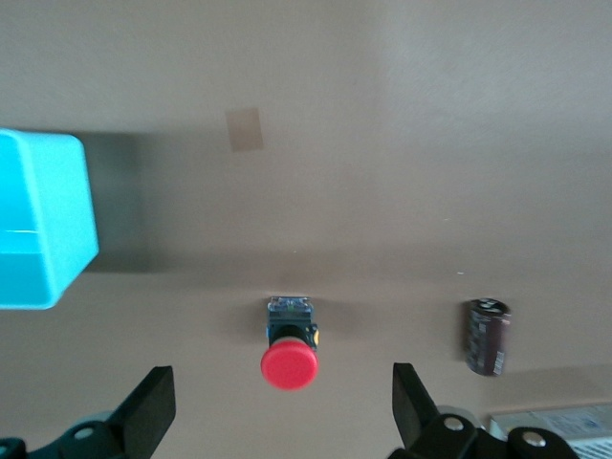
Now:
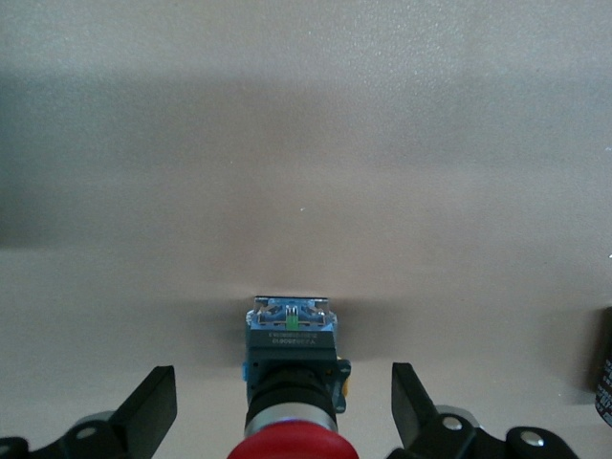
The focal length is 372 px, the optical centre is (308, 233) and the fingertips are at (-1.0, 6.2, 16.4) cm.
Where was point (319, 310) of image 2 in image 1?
[305, 303]
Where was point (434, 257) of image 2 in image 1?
[364, 275]
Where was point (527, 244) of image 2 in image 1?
[412, 266]
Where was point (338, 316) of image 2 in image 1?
[314, 306]
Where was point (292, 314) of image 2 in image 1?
[290, 304]
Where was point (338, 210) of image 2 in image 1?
[313, 251]
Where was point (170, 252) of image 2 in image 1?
[228, 274]
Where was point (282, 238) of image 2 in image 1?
[285, 265]
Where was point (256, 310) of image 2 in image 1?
[272, 303]
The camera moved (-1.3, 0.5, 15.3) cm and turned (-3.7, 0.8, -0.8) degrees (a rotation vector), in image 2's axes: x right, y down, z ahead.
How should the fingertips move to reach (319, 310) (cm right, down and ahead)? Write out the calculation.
Match in image 1: (305, 303)
Lens distortion: small
Corrected for the turn = (305, 303) rotated by (3.7, -0.8, 0.8) degrees = (299, 278)
Shift in y = 278 - 310 = -32 px
Pixels from centre = 278 - 233 = 45 px
Depth = (focal length * move down - pixels from centre * move ahead) / shift = (372 * 0.5 - 45 * 15.3) / (-32) = (186 - 688.5) / (-32) = -502.5 / (-32) = 15.7 cm
Right of the camera = (x - centre x) * depth / focal length = (319 - 308) * 15.7 / 372 = 0.5 cm
Down from the camera = (y - centre y) * depth / focal length = (310 - 233) * 15.7 / 372 = 3.2 cm
From the fingertips = (right, down, depth) - fingertips = (0.5, 3.2, 15.7) - (-1.0, 6.2, 16.4) = (1.5, -3.0, -0.7) cm
Would closing now pinch that exact spot? no
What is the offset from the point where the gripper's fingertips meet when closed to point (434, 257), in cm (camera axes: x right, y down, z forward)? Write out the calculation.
Match in image 1: (364, 275)
Lens distortion: small
Corrected for the turn = (364, 275) rotated by (3.7, -0.8, 0.8) degrees = (358, 251)
Shift in x = 358 - 434 = -76 px
Pixels from centre = 358 - 308 = 50 px
Depth = (focal length * move right - pixels from centre * move ahead) / shift = (372 * (-1.3) - 50 * 15.3) / (-76) = (-483.6 - 765) / (-76) = -1248.6 / (-76) = 16.4 cm
Right of the camera = (x - centre x) * depth / focal length = (434 - 308) * 16.4 / 372 = 5.6 cm
Down from the camera = (y - centre y) * depth / focal length = (257 - 233) * 16.4 / 372 = 1.1 cm
From the fingertips = (right, down, depth) - fingertips = (5.6, 1.1, 16.4) - (-1.0, 6.2, 16.4) = (6.6, -5.1, 0.0) cm
Would closing now pinch that exact spot? no
